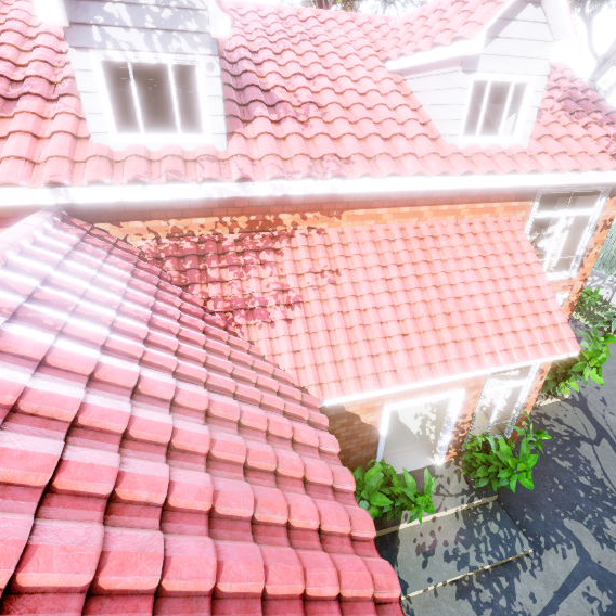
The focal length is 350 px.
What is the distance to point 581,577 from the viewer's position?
20.5 ft

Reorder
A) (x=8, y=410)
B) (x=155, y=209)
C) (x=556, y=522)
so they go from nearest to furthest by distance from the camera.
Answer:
(x=8, y=410) → (x=155, y=209) → (x=556, y=522)

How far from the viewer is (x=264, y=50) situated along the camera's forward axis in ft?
24.1

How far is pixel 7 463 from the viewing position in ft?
6.95

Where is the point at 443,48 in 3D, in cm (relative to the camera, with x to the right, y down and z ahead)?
(240, -461, 618)

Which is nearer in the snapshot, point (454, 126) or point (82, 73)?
point (82, 73)

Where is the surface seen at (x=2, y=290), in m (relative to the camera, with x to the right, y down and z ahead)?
(-2.93, -0.17, 3.36)

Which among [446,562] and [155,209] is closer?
[155,209]

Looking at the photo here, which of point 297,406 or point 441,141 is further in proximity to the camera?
point 441,141

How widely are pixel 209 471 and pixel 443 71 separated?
7.53m

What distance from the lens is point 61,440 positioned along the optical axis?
2.46m

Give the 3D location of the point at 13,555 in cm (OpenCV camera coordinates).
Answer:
(-151, 127, 178)

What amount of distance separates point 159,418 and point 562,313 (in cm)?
764

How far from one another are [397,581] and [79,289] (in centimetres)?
454

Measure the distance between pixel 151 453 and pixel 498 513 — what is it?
741cm

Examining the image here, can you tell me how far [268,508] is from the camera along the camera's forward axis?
308cm

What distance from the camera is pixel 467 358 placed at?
6272mm

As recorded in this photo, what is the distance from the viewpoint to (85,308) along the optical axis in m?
3.76

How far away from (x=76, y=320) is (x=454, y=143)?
22.5ft

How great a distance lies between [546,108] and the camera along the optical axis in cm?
795

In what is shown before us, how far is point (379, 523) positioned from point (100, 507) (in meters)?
5.98

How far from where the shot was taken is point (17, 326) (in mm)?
3032

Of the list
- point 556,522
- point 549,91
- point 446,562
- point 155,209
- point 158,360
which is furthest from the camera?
point 549,91
